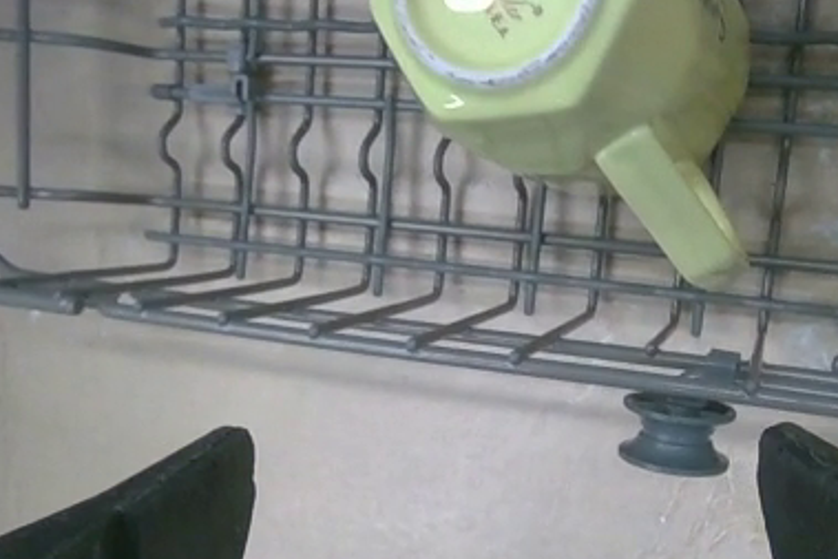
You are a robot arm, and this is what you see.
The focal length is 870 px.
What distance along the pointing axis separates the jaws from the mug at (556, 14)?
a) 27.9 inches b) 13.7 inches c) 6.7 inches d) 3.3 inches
d) 3.3 inches
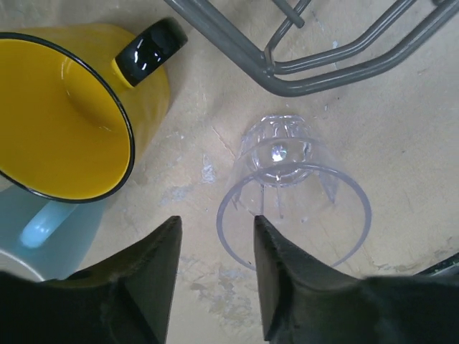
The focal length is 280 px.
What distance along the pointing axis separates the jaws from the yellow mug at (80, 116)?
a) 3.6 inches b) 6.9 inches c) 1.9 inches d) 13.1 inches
a) 3.6 inches
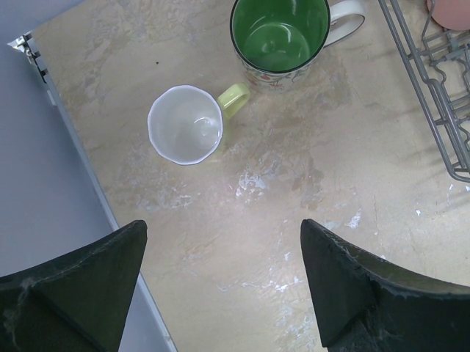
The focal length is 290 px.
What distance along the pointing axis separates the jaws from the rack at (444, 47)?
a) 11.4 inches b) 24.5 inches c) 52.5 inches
a) 11.4 inches
